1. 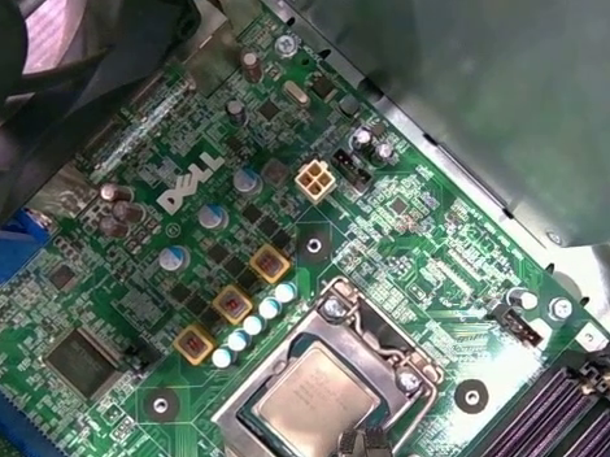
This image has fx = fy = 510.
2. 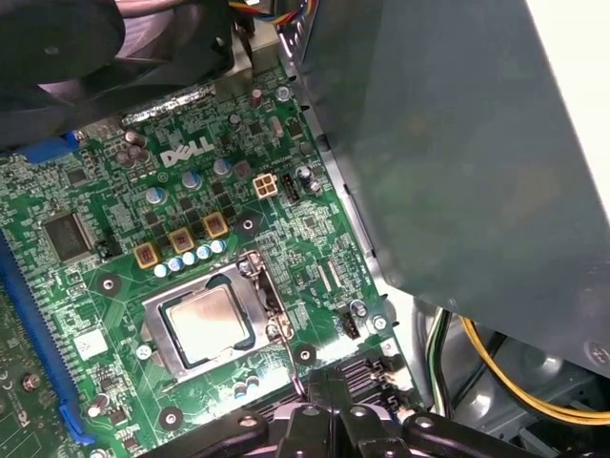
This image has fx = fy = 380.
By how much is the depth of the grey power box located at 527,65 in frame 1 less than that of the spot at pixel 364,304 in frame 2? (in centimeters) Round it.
10 centimetres
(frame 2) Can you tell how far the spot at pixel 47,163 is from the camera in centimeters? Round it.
18 centimetres
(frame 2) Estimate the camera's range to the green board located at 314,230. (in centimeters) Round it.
20 centimetres
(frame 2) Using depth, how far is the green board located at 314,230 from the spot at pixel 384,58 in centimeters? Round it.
10 centimetres
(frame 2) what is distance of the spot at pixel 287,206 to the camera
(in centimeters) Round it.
20 centimetres
